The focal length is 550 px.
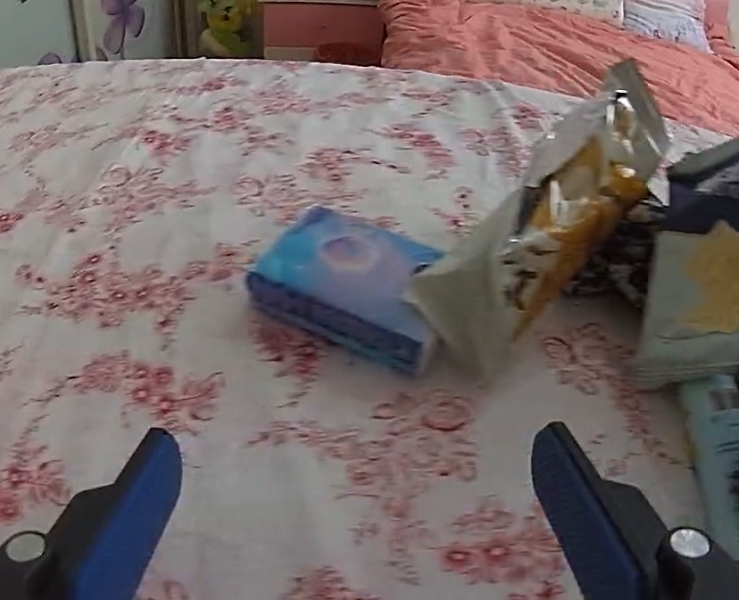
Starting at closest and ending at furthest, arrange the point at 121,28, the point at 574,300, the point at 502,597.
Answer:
the point at 502,597 < the point at 574,300 < the point at 121,28

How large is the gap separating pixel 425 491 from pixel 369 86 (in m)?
0.309

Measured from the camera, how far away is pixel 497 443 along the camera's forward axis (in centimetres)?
17.3

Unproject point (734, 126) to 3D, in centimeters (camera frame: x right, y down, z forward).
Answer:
(98.2, -46.5, 118.3)

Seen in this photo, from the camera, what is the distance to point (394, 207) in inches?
10.44

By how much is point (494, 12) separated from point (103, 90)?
1523mm

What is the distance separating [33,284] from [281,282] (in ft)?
0.377

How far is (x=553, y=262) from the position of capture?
0.187 metres

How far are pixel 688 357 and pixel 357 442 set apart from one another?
11.7 cm

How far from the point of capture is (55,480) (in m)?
0.145

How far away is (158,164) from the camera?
28.1 centimetres

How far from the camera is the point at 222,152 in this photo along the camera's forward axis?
0.294 meters

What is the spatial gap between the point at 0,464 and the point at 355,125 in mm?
271

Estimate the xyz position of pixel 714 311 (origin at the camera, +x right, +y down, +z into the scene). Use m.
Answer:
(0.120, 0.004, 0.164)

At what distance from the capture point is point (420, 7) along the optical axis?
1441 mm

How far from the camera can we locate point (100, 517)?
7.7 centimetres

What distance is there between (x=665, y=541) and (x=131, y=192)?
10.65 inches

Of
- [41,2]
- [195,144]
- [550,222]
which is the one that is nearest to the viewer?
[550,222]

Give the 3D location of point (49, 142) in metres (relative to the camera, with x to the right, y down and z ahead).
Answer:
(-0.204, -0.101, 0.298)

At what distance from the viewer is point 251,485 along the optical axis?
155 mm

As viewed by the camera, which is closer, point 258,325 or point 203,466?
point 203,466

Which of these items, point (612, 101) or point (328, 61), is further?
point (328, 61)

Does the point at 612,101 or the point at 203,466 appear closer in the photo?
the point at 203,466
